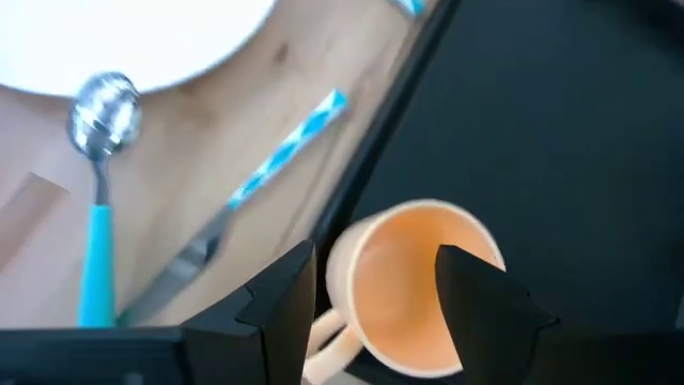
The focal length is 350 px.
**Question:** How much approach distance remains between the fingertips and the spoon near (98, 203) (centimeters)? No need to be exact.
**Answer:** Something like 11 cm.

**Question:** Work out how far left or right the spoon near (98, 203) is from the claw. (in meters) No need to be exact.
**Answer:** I'd say 0.17 m to the left.

